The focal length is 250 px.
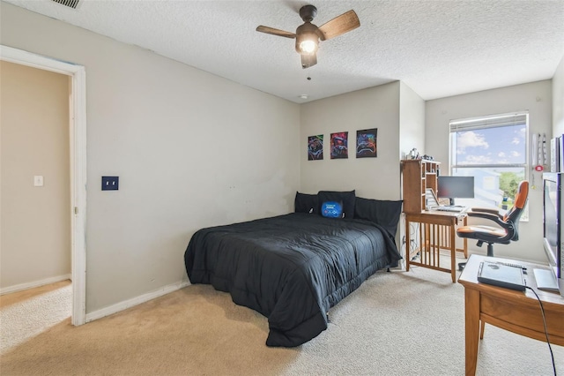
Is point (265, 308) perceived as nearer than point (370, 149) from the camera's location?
Yes

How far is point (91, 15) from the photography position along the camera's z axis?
198 cm

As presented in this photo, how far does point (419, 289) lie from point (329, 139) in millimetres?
2430

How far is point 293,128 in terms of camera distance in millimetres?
4371

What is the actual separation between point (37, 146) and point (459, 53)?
185 inches

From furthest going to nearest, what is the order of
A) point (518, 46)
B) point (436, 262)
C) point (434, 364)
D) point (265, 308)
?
point (436, 262), point (518, 46), point (265, 308), point (434, 364)

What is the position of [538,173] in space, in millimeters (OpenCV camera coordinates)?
(3501, -199, 3412)

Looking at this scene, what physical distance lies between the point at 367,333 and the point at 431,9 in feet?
8.39

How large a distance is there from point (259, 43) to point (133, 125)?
1461 mm

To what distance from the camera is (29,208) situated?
2787 mm

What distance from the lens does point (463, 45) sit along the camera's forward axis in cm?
244

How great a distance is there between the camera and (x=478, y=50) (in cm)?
255

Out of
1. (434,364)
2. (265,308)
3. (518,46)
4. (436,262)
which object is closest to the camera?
(434,364)

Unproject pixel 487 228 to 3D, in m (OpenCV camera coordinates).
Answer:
(2.71, 0.53, 3.29)

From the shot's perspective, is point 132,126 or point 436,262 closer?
point 132,126

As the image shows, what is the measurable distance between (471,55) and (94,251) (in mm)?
4191

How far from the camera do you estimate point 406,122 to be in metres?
3.56

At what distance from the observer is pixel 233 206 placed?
3369mm

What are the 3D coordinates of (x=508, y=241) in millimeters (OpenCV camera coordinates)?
(2675, 631, 2953)

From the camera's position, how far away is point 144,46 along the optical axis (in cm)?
246

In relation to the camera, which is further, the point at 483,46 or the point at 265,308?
the point at 483,46

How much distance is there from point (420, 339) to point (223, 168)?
2669 mm

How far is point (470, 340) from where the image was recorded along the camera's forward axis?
1.36m
